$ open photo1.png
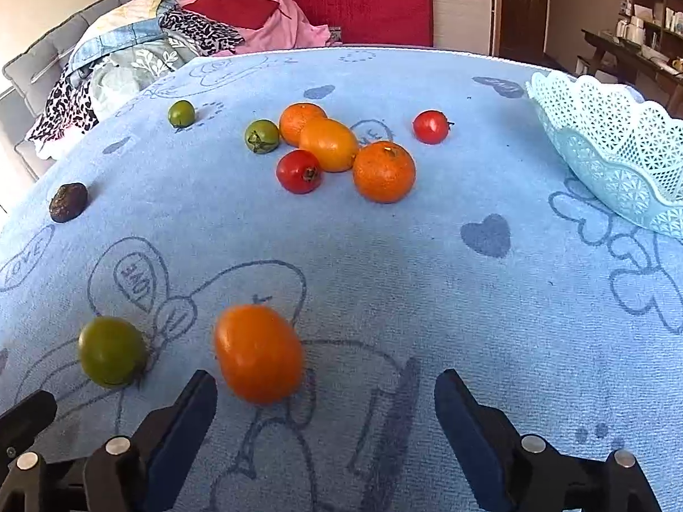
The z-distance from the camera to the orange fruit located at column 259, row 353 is 12.0 centimetres.
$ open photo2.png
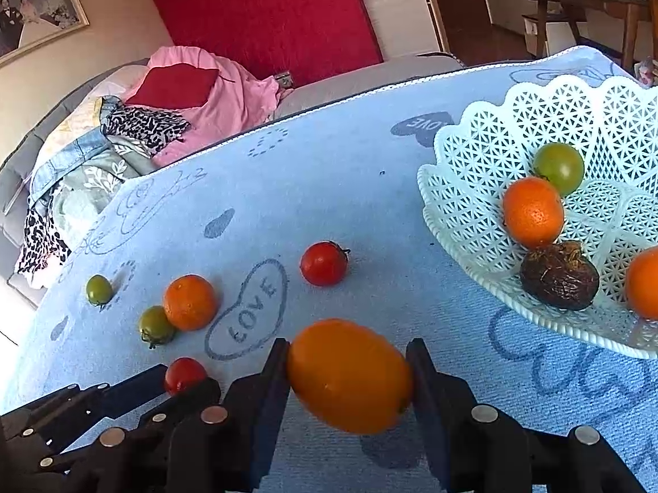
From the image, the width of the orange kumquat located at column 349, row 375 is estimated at 4.2 centimetres.
